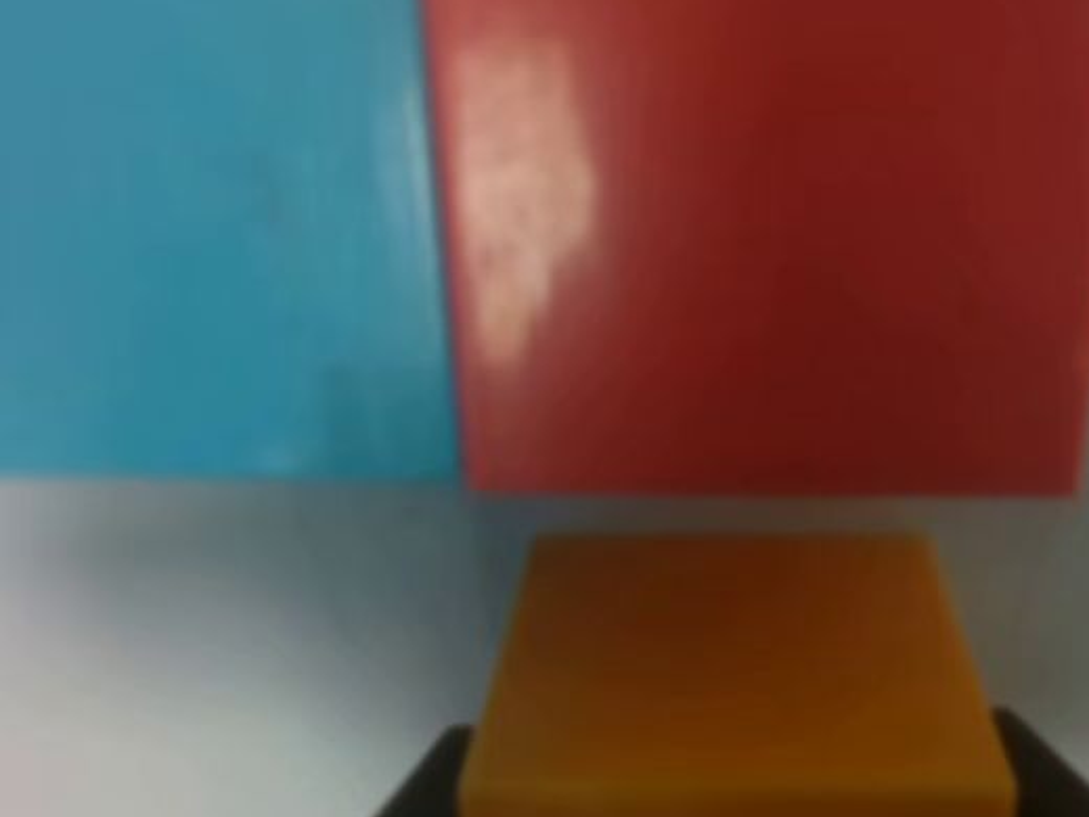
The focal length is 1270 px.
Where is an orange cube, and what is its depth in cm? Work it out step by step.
Position in the image: (736, 759)
Edge pixels: (470, 747), (1002, 747)
Apparent size = 1002 - 470 = 532 px
True size ~ 4.0 cm
Distance from the camera = focal length * true size / apparent size = 1270 * 4.0 / 532 = 9.5 cm
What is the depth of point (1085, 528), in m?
0.126
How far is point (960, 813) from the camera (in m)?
0.093
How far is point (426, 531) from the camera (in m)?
0.128
